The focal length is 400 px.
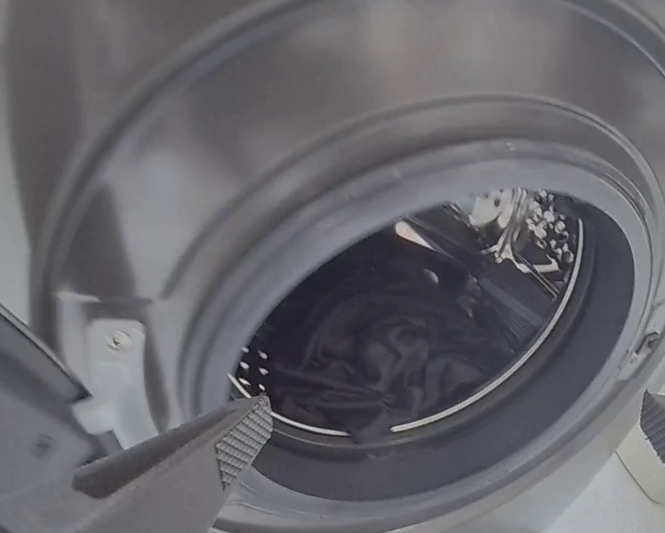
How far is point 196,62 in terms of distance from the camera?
0.109 metres

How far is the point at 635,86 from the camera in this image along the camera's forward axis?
5.11 inches

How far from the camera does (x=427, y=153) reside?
0.461 ft

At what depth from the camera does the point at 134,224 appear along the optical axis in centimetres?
13.8

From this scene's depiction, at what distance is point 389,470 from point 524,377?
0.153m

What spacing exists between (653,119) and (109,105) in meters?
0.229

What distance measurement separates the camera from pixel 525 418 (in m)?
0.330

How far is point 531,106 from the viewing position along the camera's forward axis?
133 millimetres

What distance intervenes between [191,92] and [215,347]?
105mm

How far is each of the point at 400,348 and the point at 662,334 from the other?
0.245 metres

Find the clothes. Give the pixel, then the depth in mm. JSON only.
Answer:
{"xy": [388, 341], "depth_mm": 382}

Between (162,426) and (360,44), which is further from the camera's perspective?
(162,426)

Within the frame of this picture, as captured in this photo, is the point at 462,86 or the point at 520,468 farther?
the point at 520,468

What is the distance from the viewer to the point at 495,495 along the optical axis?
35.1cm

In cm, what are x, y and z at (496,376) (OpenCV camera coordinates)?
(15.9, 11.6, 37.4)

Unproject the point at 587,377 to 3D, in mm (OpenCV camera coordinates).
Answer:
(207, 102, 285)

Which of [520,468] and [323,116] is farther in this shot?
[520,468]

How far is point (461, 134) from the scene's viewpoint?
138 millimetres
